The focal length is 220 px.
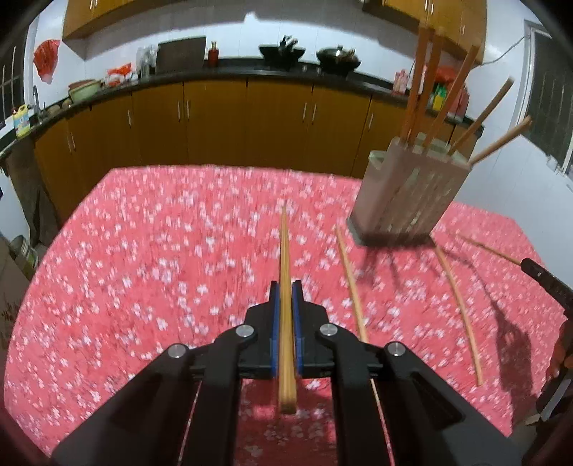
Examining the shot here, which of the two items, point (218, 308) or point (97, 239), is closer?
point (218, 308)

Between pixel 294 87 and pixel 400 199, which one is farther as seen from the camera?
pixel 294 87

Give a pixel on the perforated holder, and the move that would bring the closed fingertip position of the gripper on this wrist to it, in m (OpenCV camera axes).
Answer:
(405, 201), offset (0.141, -0.073, 0.100)

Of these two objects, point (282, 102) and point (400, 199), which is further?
point (282, 102)

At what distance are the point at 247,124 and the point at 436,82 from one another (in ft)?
5.926

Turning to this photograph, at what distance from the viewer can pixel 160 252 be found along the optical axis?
230mm

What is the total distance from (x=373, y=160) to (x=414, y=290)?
16.6 centimetres

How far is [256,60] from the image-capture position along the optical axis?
1325 millimetres

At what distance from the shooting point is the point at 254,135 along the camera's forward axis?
127.8 cm

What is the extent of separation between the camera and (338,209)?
330mm

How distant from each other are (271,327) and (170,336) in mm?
146

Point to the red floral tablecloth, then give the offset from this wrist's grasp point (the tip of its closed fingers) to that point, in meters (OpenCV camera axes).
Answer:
(143,269), offset (-0.160, 0.005, 0.079)

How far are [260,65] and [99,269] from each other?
1.726 m

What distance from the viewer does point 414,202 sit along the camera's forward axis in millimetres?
233

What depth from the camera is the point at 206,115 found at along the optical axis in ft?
3.744

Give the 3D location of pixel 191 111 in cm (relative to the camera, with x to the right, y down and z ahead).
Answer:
(-57.3, -74.8, 110.6)

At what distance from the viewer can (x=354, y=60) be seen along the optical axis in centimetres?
110.5

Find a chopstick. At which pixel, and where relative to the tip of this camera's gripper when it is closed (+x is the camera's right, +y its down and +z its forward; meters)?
[285, 258], offset (0.000, -0.018, 0.016)

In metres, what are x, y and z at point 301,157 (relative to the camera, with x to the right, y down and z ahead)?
(0.106, -0.513, 1.420)

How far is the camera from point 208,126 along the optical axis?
1.197 meters
